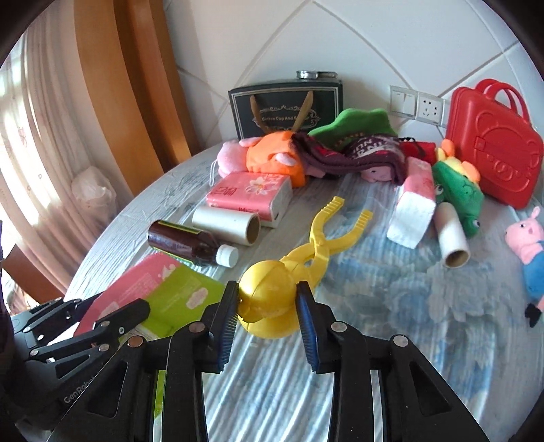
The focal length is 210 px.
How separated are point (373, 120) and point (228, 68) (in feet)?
1.515

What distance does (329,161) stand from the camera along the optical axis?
0.277m

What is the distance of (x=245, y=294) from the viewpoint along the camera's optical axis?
0.110 metres

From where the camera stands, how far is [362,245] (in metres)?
0.273

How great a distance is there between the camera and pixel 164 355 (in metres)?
0.064

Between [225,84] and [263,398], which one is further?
[225,84]

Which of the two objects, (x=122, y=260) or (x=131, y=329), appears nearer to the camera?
(x=131, y=329)

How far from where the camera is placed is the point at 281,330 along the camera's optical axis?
0.119 m

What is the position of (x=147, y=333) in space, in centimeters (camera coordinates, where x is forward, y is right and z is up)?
(12.7, -9.2, -7.7)

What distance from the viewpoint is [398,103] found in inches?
15.74

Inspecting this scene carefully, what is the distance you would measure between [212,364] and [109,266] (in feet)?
1.254

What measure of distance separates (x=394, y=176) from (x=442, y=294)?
0.561 ft

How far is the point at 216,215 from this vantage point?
298 millimetres

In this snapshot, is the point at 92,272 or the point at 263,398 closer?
the point at 263,398

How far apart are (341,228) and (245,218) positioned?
0.141 m

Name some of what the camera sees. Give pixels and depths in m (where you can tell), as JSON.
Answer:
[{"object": "round cloth-covered table", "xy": [374, 305], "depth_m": 0.210}, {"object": "red toy case", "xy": [492, 146]}, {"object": "black gift bag", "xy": [285, 108], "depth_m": 0.434}, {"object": "brown bottle", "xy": [190, 245], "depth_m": 0.259}, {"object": "yellow snowball clamp", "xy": [319, 245]}]

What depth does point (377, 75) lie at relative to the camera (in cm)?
37.4

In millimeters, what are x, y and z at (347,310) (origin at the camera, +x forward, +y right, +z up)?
(213, 90, -89)
